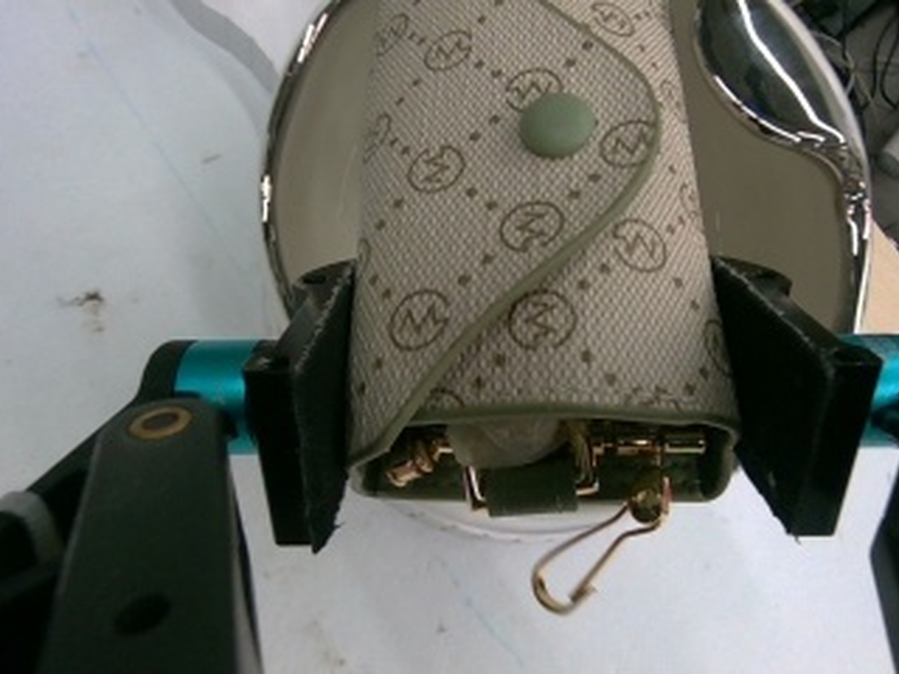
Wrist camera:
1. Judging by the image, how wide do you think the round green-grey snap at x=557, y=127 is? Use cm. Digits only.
1.2
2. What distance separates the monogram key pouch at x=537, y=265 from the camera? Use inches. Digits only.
3.5
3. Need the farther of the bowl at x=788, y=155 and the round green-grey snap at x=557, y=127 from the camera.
bowl
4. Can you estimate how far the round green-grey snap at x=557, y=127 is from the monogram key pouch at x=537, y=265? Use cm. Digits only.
2.3
